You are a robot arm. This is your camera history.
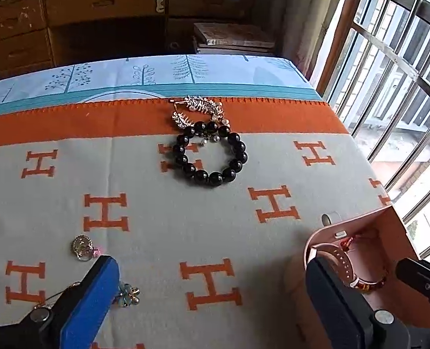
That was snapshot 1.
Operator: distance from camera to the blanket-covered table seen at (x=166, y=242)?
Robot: 24.0 cm
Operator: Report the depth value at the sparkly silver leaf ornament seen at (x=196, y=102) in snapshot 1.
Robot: 36.6 cm
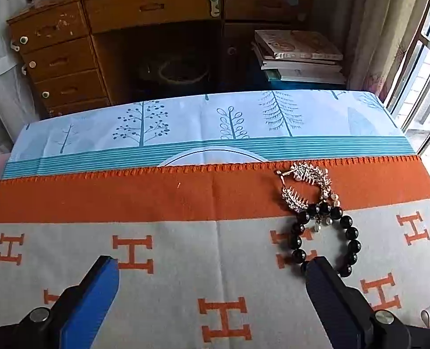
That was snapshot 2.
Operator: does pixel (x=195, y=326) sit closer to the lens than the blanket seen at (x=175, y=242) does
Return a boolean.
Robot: True
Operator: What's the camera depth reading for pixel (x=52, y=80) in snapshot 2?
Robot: 97.9 cm
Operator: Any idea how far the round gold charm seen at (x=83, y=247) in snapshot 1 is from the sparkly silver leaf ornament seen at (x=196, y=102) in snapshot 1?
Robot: 23.9 cm
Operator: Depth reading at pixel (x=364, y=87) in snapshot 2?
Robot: 64.5 cm
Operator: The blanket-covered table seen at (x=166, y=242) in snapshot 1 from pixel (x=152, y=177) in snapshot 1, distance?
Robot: 7.7 cm
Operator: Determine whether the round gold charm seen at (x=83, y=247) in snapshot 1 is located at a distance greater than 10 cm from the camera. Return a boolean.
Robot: True
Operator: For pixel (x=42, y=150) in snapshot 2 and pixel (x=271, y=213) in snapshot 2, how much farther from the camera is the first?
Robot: 6.5 cm
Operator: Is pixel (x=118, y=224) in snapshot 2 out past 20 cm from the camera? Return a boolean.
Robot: True
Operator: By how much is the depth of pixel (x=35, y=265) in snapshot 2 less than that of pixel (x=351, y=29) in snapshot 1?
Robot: 50.6 cm
